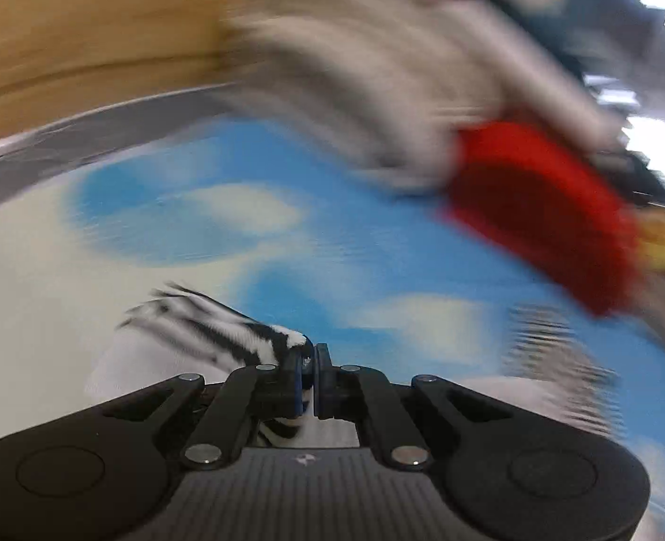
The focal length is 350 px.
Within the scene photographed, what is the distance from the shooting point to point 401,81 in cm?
63.5

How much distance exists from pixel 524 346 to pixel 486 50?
1.968ft

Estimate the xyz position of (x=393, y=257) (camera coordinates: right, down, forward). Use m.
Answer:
(0.094, -0.020, 0.542)

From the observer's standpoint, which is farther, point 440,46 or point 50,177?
point 440,46

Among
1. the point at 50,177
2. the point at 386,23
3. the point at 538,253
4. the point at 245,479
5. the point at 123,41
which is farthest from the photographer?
the point at 538,253

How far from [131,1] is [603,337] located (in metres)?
1.269

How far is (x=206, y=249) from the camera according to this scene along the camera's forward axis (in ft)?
1.316

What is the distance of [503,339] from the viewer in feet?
1.642

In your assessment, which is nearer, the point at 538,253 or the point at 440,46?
the point at 440,46

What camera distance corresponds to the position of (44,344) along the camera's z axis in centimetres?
23.4

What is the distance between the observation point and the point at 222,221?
17.78 inches

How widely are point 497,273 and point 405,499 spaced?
0.678 metres

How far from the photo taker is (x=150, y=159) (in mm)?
488

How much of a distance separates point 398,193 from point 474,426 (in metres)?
0.650

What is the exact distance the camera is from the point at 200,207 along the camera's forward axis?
1.481 feet

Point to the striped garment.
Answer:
[223, 324]

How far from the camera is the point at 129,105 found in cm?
59.7

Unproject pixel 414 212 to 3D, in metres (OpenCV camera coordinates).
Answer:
(0.167, -0.116, 0.693)
